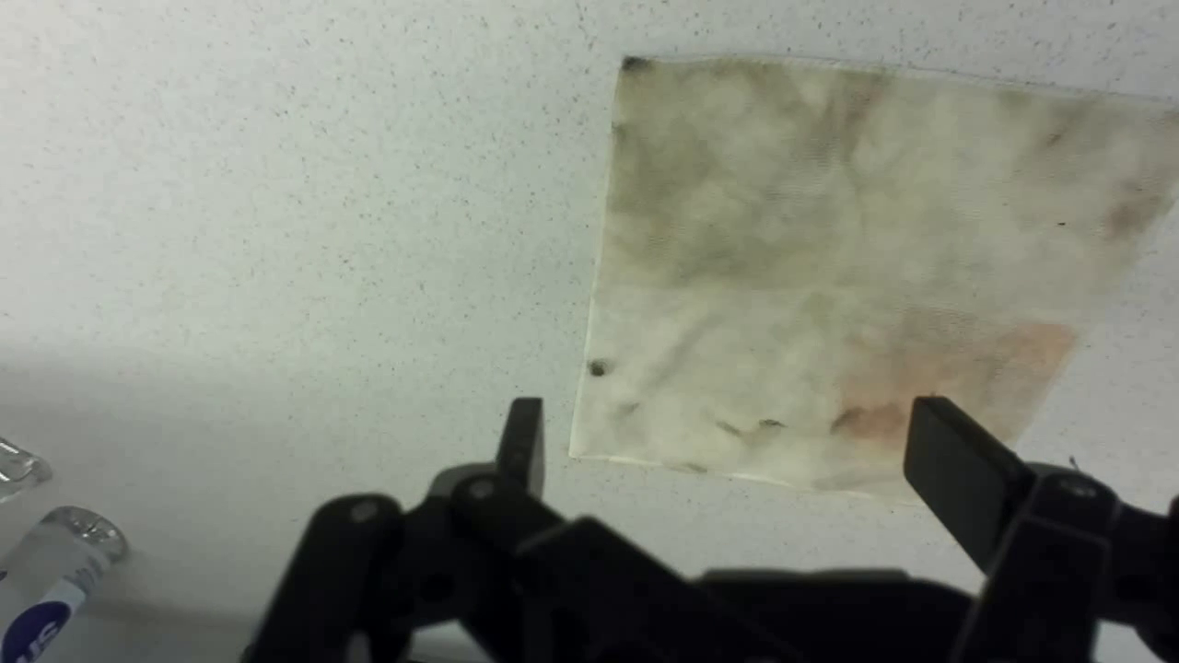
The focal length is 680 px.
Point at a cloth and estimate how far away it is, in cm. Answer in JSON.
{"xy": [828, 230], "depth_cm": 37.7}
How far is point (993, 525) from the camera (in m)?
0.127
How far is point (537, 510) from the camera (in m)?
0.110
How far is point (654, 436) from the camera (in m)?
0.479
